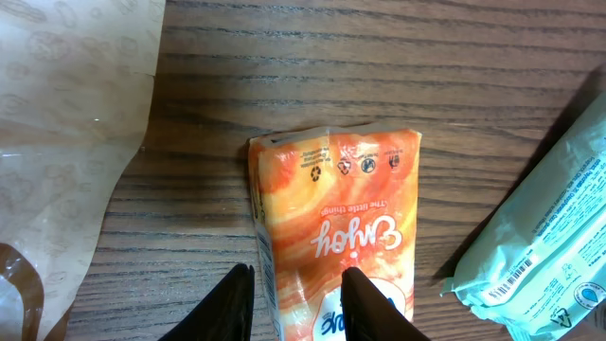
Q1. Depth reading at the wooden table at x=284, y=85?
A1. I'd say 0.105 metres.

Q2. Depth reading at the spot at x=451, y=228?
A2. I'd say 0.143 metres.

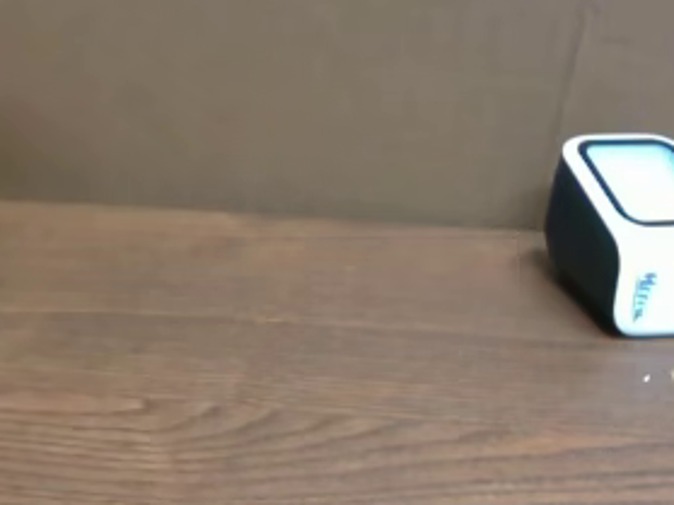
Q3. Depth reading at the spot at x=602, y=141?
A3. I'd say 0.550 metres.

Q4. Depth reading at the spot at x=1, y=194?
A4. I'd say 0.643 metres.

